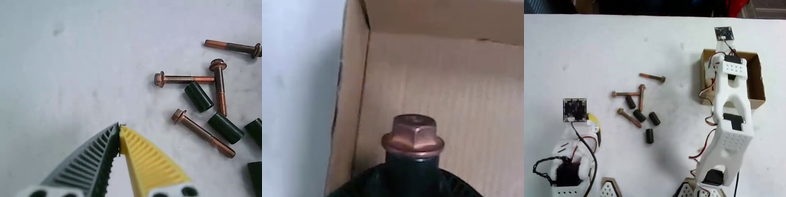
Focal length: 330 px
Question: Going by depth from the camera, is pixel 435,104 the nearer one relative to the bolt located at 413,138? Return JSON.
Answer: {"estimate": false}

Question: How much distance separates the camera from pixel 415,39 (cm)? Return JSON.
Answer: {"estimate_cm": 14.7}

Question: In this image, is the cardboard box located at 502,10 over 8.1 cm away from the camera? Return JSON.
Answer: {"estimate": true}

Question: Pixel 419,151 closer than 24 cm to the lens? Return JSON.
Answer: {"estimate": true}

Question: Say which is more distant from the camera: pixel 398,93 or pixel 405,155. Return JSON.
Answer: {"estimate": "pixel 398,93"}

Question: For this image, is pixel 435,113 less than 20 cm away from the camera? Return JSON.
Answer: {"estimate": true}

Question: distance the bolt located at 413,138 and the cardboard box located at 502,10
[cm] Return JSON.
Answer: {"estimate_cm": 5.2}

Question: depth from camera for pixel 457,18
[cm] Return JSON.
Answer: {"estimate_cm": 12.4}

